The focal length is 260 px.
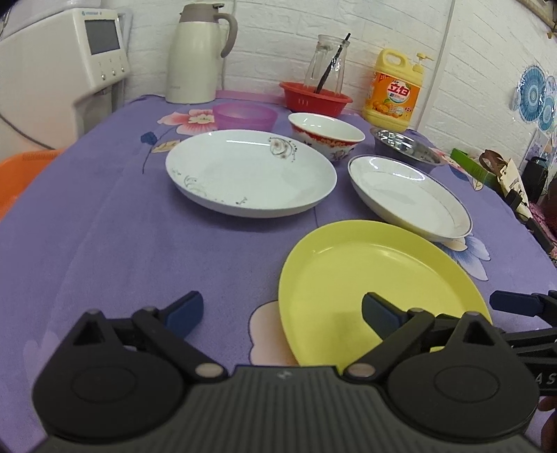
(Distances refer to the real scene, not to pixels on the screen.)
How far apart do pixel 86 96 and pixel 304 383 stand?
24.75 inches

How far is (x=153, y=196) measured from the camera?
0.233 meters

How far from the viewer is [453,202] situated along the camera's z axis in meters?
0.310

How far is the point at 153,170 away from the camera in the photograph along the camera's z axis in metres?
0.269

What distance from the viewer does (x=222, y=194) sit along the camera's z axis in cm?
24.9

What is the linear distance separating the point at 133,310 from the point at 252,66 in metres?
0.690

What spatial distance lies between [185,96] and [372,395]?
0.636 m

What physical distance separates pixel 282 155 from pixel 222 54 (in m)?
0.367

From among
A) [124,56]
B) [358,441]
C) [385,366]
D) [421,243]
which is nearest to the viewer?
[358,441]

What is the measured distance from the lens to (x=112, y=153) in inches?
11.31

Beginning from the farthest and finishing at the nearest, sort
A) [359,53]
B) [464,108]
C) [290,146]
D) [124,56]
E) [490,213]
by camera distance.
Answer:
[464,108]
[359,53]
[124,56]
[490,213]
[290,146]

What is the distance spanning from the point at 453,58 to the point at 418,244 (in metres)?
0.861

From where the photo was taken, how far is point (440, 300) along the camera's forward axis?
19.2 centimetres

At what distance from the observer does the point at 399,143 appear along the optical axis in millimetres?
437

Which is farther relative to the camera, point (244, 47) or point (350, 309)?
point (244, 47)

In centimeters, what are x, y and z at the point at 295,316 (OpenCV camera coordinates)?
(0.5, 5.3, 15.8)

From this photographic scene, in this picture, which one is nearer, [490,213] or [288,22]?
[490,213]

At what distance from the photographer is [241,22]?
1.695ft

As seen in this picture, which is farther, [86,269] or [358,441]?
[86,269]

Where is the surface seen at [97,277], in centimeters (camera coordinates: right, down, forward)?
(-13.9, 3.3, 15.0)

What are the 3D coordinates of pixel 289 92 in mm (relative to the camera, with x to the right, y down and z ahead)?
(4, -326, 549)

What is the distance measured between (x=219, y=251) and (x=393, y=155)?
0.313 m

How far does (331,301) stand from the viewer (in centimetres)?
17.6
